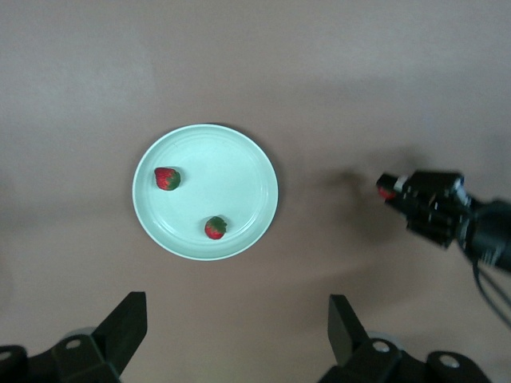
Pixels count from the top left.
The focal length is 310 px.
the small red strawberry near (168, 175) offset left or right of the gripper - 11 cm to the left
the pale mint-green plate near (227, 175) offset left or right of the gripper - 3 cm to the left
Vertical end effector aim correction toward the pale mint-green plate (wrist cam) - up
